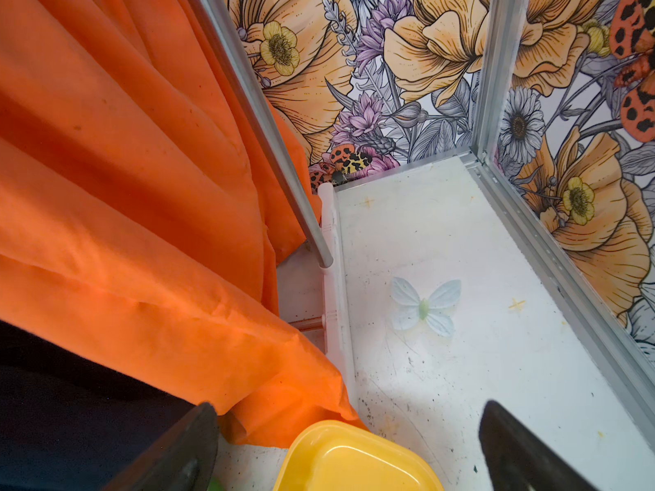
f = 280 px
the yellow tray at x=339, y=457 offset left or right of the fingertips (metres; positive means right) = -0.011
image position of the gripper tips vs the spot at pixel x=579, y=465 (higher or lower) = higher
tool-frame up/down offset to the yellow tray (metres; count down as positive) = 0.251
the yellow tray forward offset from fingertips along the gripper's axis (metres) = 0.127
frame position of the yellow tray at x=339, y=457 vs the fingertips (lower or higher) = lower
